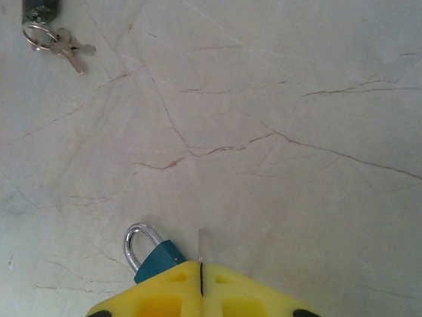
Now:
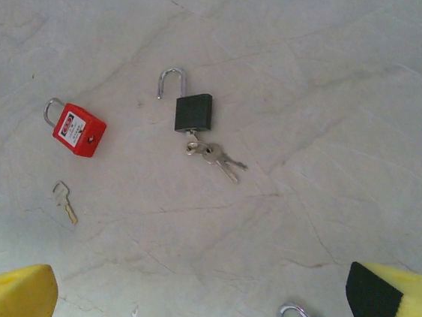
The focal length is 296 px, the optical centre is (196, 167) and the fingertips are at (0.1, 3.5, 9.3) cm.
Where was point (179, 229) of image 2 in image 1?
[40, 152]
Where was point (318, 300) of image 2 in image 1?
[174, 214]
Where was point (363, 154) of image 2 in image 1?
out of view
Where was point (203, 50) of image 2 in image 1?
out of view
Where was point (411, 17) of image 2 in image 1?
out of view
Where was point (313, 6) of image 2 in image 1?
out of view
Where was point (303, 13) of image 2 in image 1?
out of view
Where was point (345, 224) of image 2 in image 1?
[201, 91]
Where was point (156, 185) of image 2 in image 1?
[20, 105]
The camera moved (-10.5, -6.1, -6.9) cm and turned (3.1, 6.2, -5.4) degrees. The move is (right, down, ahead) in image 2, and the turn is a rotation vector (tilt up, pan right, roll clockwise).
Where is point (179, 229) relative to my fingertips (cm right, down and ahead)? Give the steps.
Match in image 1: (40, 152)
Lens distortion: small
Without the rotation = (40, 152) rotated by (-3.1, -6.2, 5.4) degrees = (-1, 150)
Shift in x = -1 - 179 = -180 px
Pixels from centre = -1 - 196 = -197 px
Depth = (focal length * move right - pixels from centre * move ahead) / shift = (296 * (-10.5) - (-197) * (-6.9)) / (-180) = (-3108 - 1359.3) / (-180) = -4467.3 / (-180) = 24.8 cm
Right of the camera = (x - centre x) * depth / focal length = (179 - 196) * 24.8 / 296 = -1.4 cm
Down from the camera = (y - centre y) * depth / focal length = (229 - 167) * 24.8 / 296 = 5.2 cm
From the fingertips = (right, down, depth) - fingertips = (-1.4, 5.2, 24.8) - (0.1, 3.5, 9.3) = (-1.5, 1.7, 15.5) cm
Between the fingers? no
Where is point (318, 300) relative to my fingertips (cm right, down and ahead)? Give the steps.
Match in image 1: (174, 214)
Lens distortion: small
Without the rotation = (174, 214) rotated by (-3.1, -6.2, 5.4) degrees = (136, 228)
Shift in x = 136 - 318 = -182 px
Pixels from centre = 136 - 196 = -60 px
Depth = (focal length * move right - pixels from centre * move ahead) / shift = (296 * (-10.5) - (-60) * (-6.9)) / (-182) = (-3108 - 414) / (-182) = -3522 / (-182) = 19.4 cm
Right of the camera = (x - centre x) * depth / focal length = (318 - 196) * 19.4 / 296 = 8.0 cm
Down from the camera = (y - centre y) * depth / focal length = (300 - 167) * 19.4 / 296 = 8.7 cm
From the fingertips = (right, down, depth) - fingertips = (8.0, 8.7, 19.4) - (0.1, 3.5, 9.3) = (7.9, 5.2, 10.1) cm
Between the fingers? no
